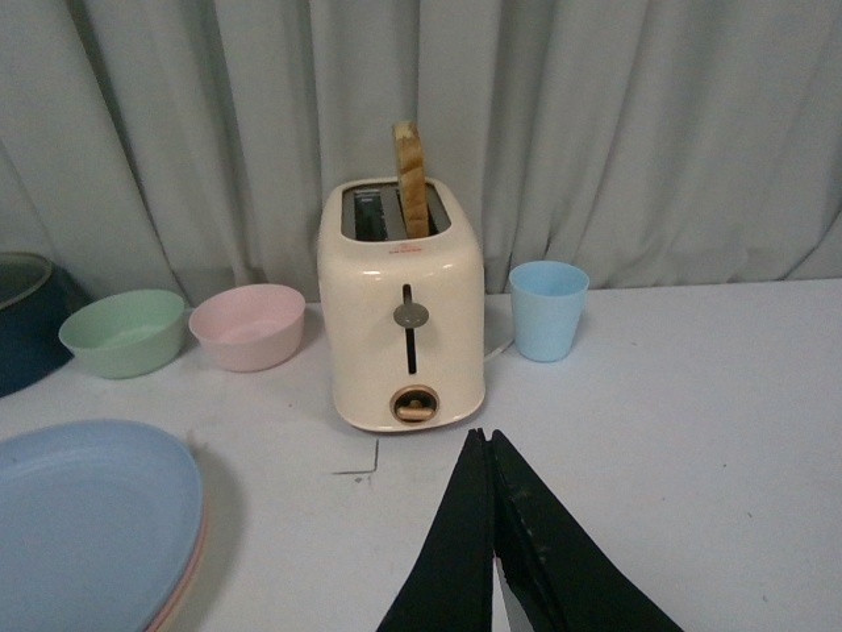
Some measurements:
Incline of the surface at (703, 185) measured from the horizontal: 83°
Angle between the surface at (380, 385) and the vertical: 7°
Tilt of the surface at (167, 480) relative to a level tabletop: 39°
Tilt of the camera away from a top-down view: 59°
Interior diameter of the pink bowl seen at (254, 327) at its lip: 0.107 m
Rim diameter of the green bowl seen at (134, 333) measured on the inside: 0.104 m
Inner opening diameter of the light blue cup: 0.078 m
